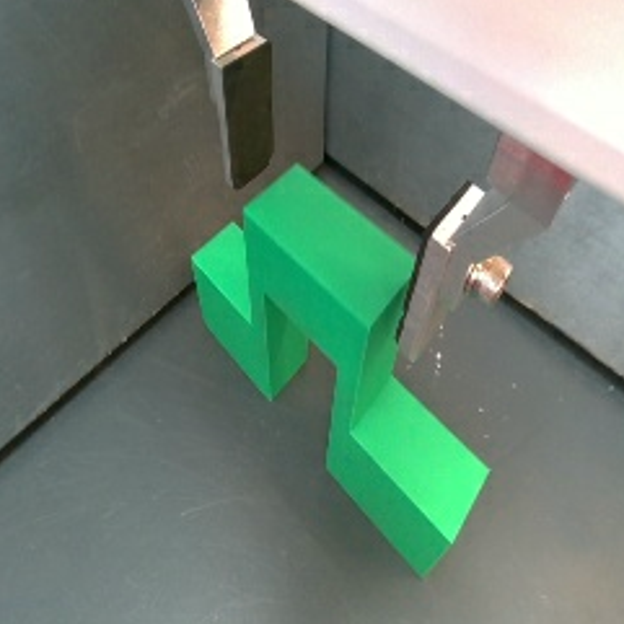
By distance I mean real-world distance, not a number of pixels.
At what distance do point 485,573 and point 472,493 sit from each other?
0.05 metres

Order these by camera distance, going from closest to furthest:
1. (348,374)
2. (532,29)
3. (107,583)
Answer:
(532,29) → (348,374) → (107,583)

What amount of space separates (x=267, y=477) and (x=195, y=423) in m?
0.05

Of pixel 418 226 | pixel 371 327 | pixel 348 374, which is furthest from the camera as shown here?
pixel 418 226

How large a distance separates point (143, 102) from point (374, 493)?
0.683 ft

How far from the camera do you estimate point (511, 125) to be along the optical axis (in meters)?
0.07

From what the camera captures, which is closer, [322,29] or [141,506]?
[141,506]

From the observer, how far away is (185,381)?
0.23 m

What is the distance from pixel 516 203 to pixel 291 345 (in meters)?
0.14

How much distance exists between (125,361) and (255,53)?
15.5 cm

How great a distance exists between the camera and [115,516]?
193mm

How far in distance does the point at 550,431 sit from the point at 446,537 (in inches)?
4.32

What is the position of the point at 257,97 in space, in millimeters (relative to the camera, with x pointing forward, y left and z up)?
(160, 21, 63)

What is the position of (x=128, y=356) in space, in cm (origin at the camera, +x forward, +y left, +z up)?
(23.7, 11.0, -2.0)

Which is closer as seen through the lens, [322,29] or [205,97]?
[205,97]

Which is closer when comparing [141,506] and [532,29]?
[532,29]

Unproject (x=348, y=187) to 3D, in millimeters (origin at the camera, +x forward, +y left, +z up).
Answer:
(319, -28, 73)

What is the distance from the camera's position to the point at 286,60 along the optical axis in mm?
291

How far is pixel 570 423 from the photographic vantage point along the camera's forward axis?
230mm

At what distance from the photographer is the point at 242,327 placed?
8.17 inches

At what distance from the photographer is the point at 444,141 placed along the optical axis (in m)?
0.28

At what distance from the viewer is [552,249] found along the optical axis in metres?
0.25

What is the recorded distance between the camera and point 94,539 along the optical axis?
188 millimetres
